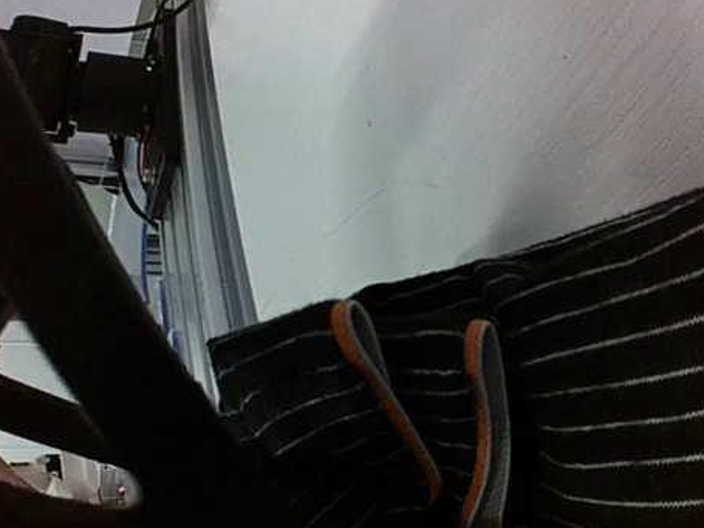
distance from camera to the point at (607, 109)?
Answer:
Approximately 3.2 inches.
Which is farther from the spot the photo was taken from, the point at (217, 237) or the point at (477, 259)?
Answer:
The point at (217, 237).
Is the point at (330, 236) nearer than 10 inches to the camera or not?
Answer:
Yep.
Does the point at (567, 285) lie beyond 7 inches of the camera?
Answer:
Nope.
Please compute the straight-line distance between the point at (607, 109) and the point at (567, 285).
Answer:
Approximately 1.3 inches.
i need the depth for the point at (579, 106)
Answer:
Approximately 3.4 inches.
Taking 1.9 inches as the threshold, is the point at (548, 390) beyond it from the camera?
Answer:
Yep.
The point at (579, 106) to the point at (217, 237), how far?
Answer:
Approximately 8.2 inches.
